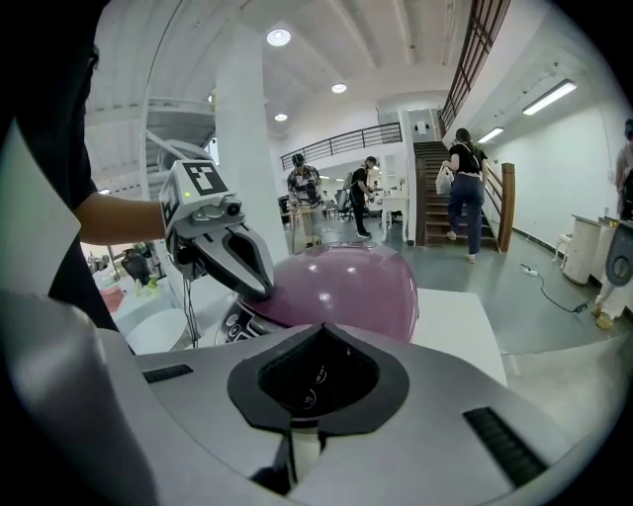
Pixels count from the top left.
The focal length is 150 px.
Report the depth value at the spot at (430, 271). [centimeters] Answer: About 149.7 centimeters.
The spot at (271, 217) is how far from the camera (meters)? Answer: About 0.901 meters.
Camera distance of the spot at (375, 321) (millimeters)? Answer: About 135 millimeters.
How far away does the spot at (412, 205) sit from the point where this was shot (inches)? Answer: About 79.2 inches.
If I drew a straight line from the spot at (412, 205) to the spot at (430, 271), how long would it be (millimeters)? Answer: About 1071 millimeters.
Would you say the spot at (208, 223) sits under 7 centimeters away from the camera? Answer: No.
